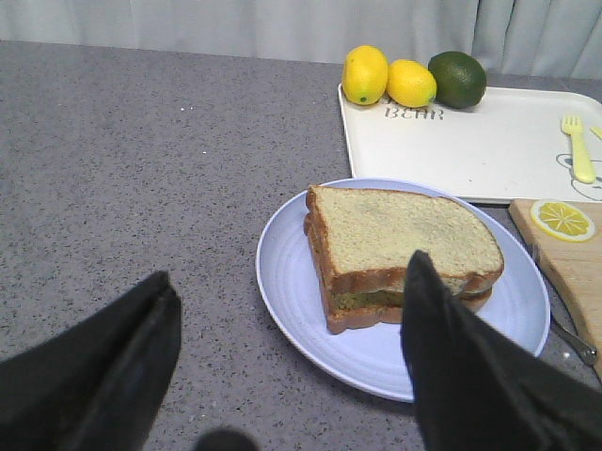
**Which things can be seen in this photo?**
There is a sandwich on a round plate, a white board or tray, two yellow fruits, a dark green fruit, a lemon slice, a wooden board, a yellow fork and dark gripper fingers.

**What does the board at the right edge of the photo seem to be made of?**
Wood, by the look of it.

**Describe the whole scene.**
A sandwich sits on a pale round plate on a dark speckled surface, with blurry dark gripper fingers in the foreground. Behind it is a flat white board or tray with two yellow fruits and a dark green one near its far edge. To the right are a yellow fork, a lemon slice and part of a wooden board.

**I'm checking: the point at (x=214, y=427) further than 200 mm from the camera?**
Yes

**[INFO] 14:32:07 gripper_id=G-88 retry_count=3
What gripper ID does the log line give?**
The gripper ID in the log line is G-88.

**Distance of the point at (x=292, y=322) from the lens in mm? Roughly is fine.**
336 mm

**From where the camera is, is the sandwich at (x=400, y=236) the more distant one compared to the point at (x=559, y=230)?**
No

